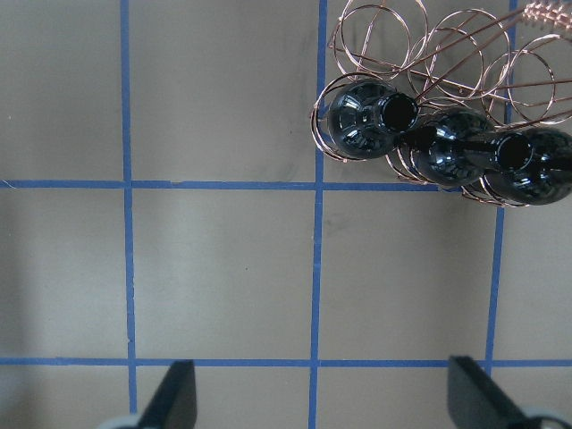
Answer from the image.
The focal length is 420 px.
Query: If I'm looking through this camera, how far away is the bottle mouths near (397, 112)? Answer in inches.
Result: 10.9
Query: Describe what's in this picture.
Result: Dark glass bottles lie in a copper-coloured wire rack at the top right of a greyish surface marked with a grid of blue lines, with dark gripper tips at the bottom edge.
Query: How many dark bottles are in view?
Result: There are three dark bottles.
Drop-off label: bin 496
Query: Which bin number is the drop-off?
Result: Bin 496
